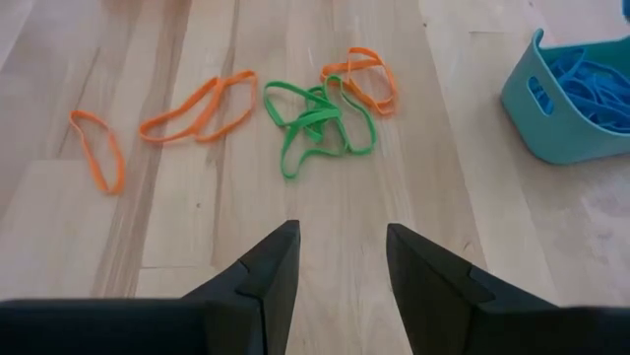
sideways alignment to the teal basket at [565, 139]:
17.0 cm right
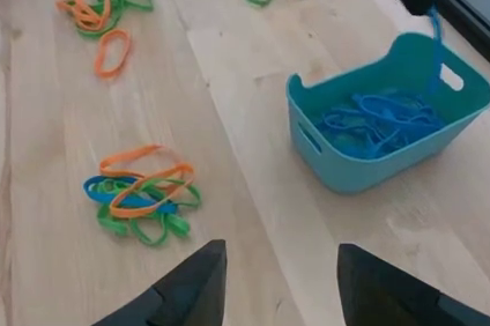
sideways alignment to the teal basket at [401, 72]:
13.2 cm right
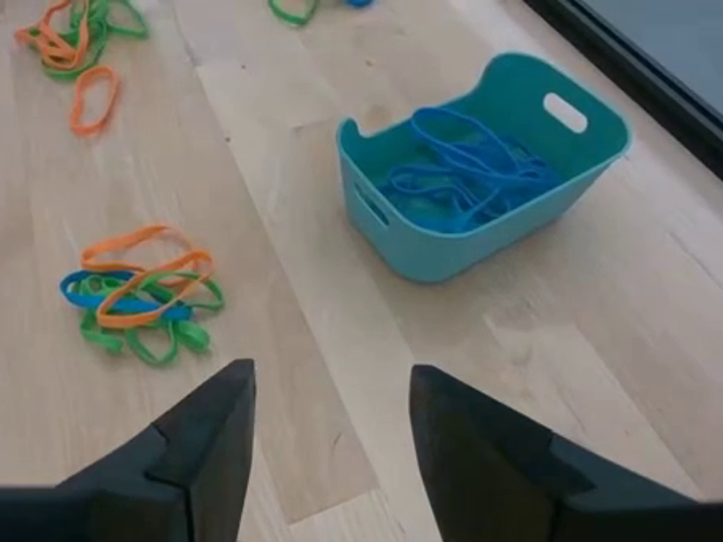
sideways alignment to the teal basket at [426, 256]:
6.2 cm right
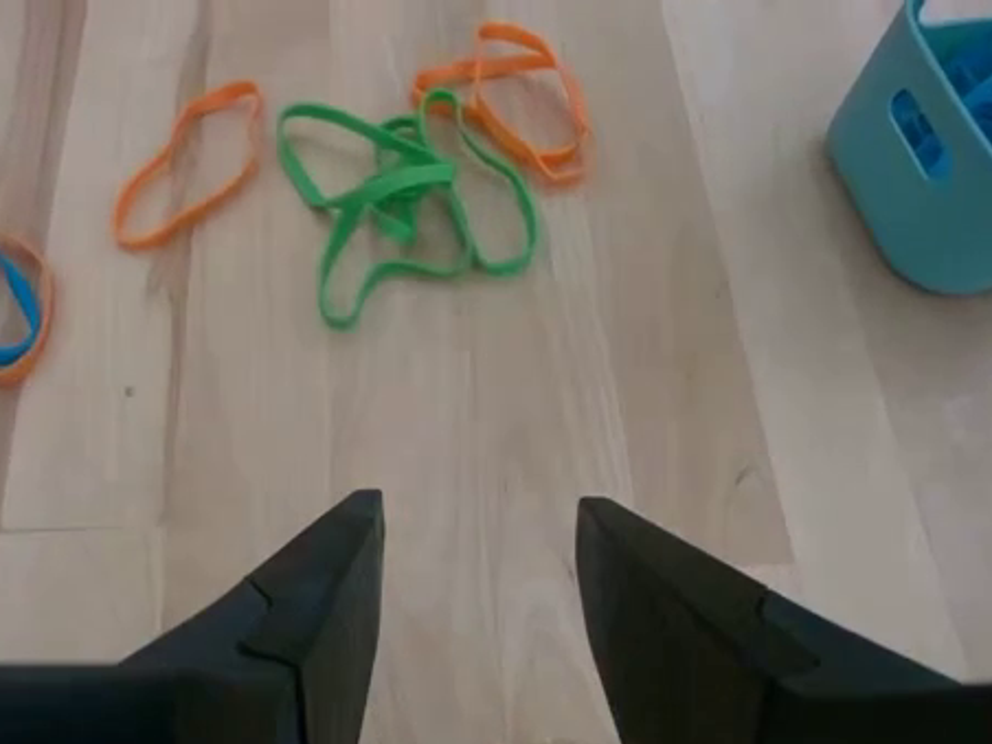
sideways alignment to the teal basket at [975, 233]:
16.4 cm right
